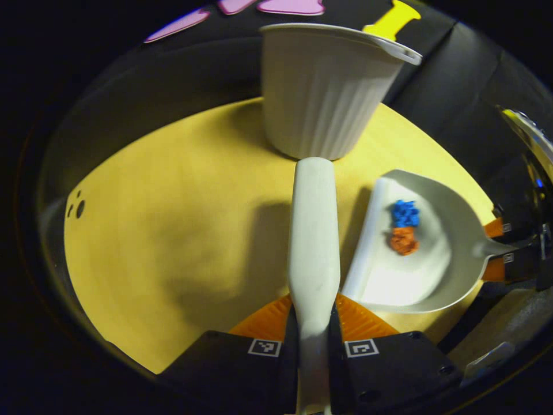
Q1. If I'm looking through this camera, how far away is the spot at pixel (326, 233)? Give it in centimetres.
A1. 11.2 cm

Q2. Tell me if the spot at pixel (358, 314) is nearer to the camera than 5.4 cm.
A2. no

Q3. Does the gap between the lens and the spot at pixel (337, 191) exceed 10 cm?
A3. yes

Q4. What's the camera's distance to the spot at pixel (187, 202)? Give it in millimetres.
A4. 251 mm

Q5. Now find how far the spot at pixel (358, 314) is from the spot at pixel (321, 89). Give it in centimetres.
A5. 23.5 cm

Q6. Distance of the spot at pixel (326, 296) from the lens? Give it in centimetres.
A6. 9.4 cm

